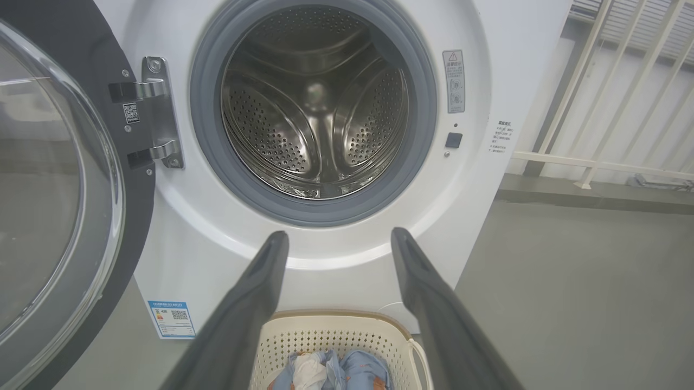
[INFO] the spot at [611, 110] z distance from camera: 1307 mm
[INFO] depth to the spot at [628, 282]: 904 mm
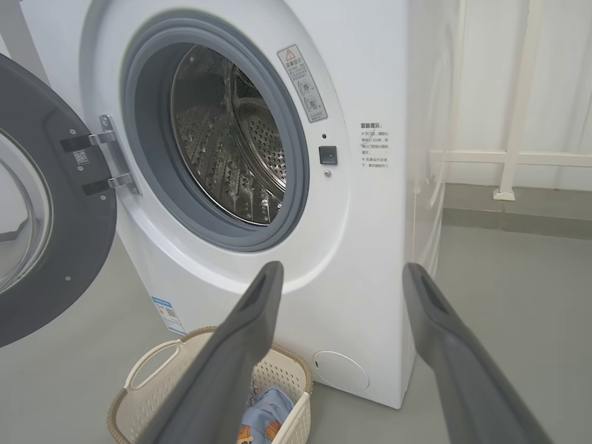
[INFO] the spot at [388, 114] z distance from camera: 295 mm
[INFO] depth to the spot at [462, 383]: 60 mm
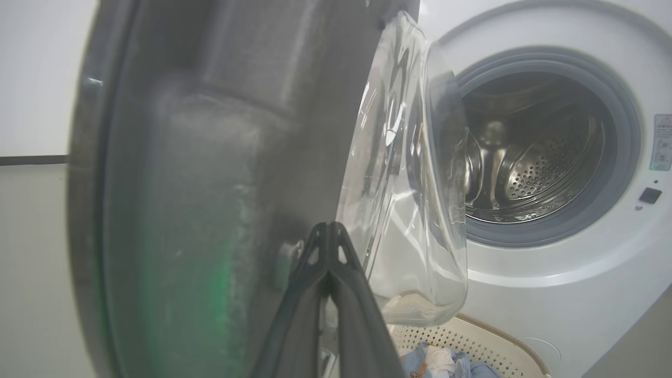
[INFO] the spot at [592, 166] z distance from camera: 392 mm
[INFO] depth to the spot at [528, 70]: 381 mm
